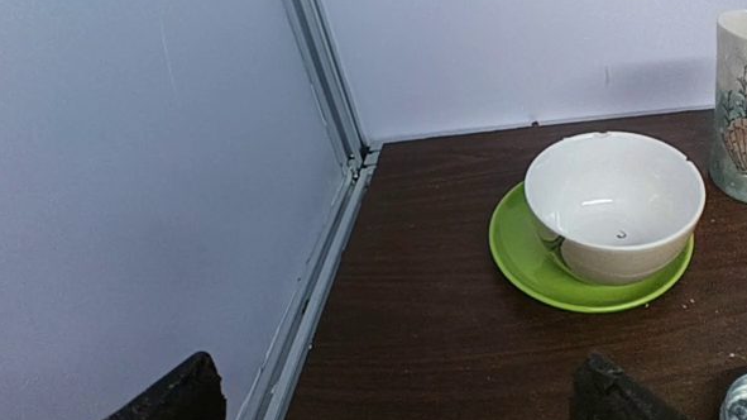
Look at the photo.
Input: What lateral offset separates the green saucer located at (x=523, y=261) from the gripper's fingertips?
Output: Right by 0.088 m.
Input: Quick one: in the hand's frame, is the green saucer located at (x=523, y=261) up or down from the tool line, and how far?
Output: Down by 0.089 m.
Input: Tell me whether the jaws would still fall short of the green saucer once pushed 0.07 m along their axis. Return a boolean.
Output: True
